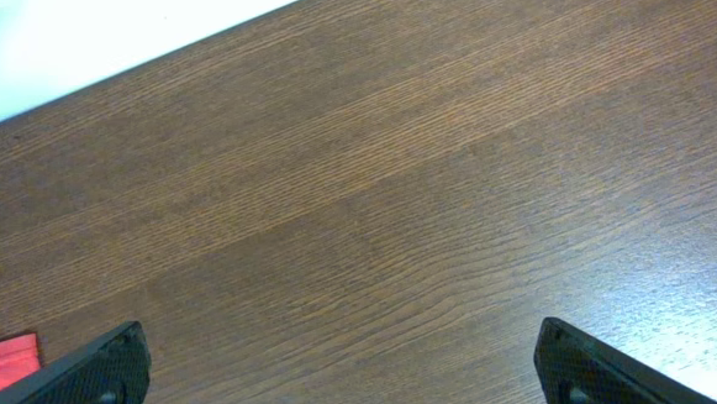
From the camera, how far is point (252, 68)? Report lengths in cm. 29 centimetres
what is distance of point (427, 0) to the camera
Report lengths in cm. 29 centimetres
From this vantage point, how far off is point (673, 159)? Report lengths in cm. 28 centimetres
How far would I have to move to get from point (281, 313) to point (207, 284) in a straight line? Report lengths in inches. 2 inches
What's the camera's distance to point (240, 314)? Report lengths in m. 0.27 metres
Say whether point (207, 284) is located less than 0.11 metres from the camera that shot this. no
